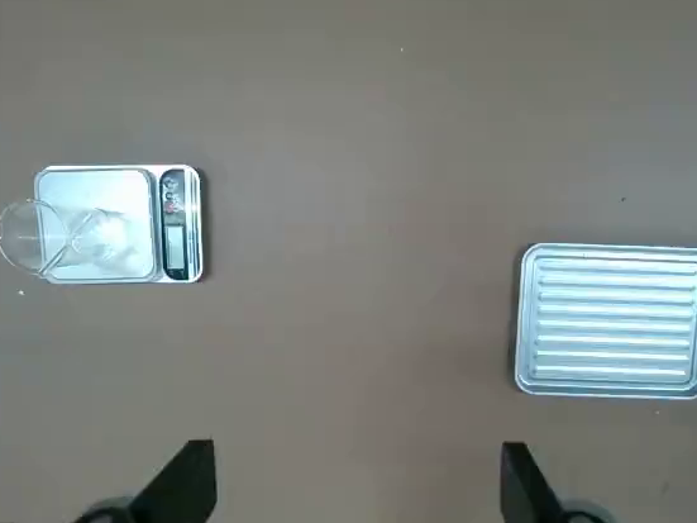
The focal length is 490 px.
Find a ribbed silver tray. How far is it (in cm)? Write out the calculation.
Pixel: (617, 321)
Endpoints: (616, 395), (621, 246)
Span in the image = √((621 − 616)² + (395 − 246)²) = 149 px
Actual span ≈ 19.6 cm
Depth = focal length × actual span ÷ span in the image = 490 × 19.6 ÷ 149 = 64.5 cm
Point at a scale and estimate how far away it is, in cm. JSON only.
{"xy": [153, 198], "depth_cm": 61.8}
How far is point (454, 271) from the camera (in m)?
0.64
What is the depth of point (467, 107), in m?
0.61
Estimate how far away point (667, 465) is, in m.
0.66
